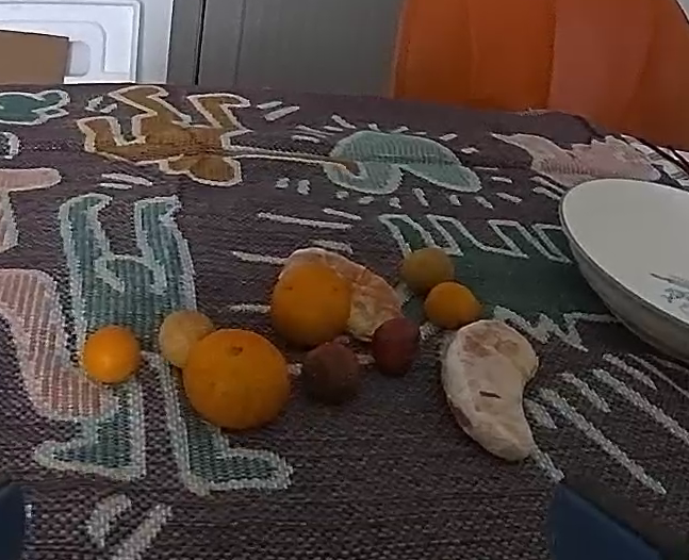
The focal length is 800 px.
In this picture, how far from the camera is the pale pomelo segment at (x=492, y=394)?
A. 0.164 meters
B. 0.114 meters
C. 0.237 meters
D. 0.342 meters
D. 0.342 meters
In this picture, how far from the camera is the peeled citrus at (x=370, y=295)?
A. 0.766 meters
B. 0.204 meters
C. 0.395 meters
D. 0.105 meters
C. 0.395 meters
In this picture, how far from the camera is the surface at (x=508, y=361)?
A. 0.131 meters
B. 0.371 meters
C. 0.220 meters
B. 0.371 meters
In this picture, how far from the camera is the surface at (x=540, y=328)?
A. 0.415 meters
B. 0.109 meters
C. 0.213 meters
A. 0.415 meters
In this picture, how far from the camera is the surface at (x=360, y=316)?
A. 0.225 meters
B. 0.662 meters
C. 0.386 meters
C. 0.386 meters
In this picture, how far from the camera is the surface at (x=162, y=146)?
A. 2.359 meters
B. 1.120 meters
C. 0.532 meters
C. 0.532 meters
